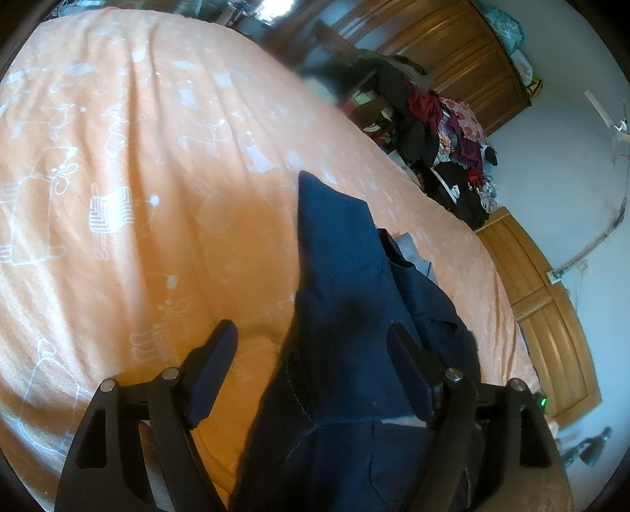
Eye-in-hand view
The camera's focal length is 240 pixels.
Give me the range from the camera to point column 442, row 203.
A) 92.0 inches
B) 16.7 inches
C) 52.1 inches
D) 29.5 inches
C
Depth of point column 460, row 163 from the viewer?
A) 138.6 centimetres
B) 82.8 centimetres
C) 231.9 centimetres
A
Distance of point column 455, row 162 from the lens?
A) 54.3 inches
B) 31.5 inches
A
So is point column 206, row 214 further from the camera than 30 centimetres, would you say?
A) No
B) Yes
A
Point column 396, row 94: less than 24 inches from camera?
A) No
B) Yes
A
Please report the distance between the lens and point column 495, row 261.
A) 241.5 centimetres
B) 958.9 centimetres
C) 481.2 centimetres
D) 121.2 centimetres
D
